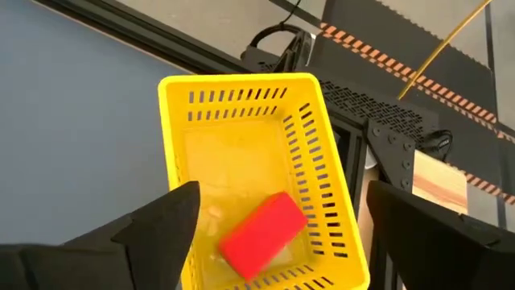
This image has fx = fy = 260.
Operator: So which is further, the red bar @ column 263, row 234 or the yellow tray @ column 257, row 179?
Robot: The yellow tray.
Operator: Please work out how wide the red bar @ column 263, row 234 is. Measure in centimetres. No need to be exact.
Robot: 3 centimetres.
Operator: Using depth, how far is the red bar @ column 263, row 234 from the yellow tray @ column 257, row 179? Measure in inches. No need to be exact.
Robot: 2 inches.
